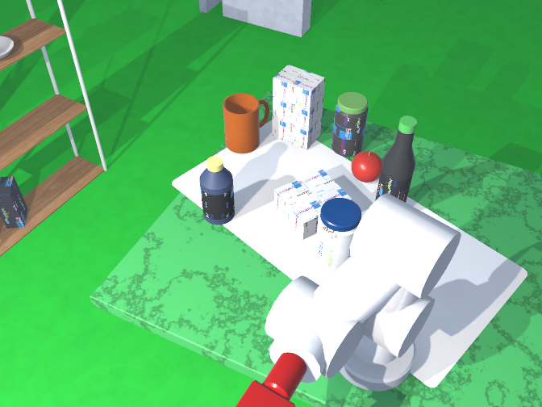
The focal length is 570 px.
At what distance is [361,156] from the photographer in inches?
46.71

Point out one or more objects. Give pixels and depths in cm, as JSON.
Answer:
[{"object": "mug", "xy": [243, 124], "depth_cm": 122.1}, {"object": "jar", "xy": [336, 231], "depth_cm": 98.6}, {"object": "box", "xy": [298, 106], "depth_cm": 122.1}, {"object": "bottle", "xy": [217, 192], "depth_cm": 106.7}]

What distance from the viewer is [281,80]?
120.4cm

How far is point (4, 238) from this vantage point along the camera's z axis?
2096 millimetres

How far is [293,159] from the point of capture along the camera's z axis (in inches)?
49.92

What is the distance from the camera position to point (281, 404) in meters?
0.696

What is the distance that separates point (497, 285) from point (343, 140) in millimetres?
436

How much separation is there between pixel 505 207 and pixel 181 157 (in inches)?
60.02

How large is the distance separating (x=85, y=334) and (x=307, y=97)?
1116mm

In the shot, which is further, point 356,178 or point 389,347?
point 356,178

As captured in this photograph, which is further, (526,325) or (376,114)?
(376,114)

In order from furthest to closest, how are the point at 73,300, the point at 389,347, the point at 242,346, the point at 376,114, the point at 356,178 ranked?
the point at 376,114
the point at 73,300
the point at 356,178
the point at 242,346
the point at 389,347

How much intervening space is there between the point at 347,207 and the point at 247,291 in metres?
0.233

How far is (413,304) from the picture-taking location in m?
0.783

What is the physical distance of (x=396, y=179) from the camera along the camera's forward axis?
1056 mm

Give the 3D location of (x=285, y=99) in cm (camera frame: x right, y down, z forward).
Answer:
(3.2, -22.3, 122.8)

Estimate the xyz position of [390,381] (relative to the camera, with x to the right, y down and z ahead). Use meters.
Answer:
(0.183, 0.272, 0.869)

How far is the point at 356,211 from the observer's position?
0.997 metres
